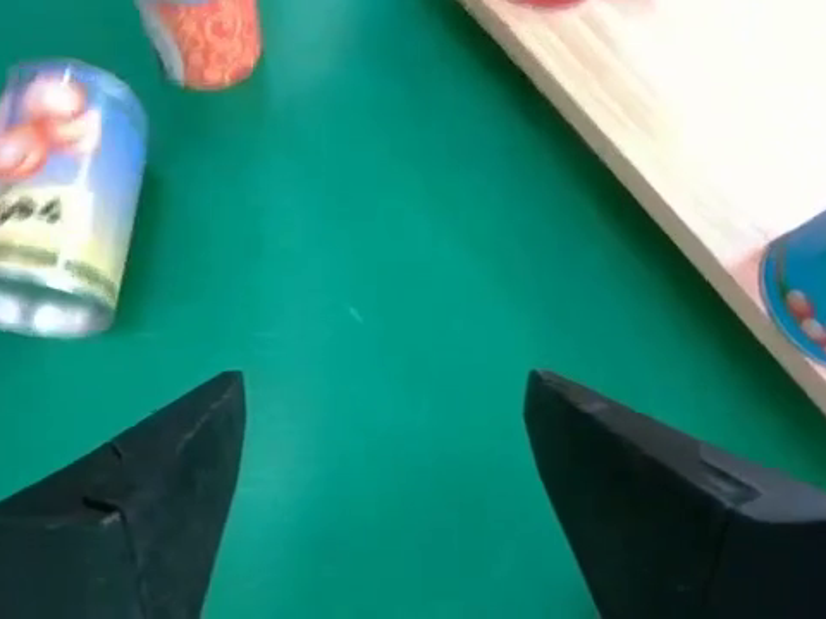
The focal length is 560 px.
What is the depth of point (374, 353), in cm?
26.2
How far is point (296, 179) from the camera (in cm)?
29.8
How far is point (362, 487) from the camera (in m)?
0.24
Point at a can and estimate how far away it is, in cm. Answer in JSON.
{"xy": [33, 260], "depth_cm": 20.8}
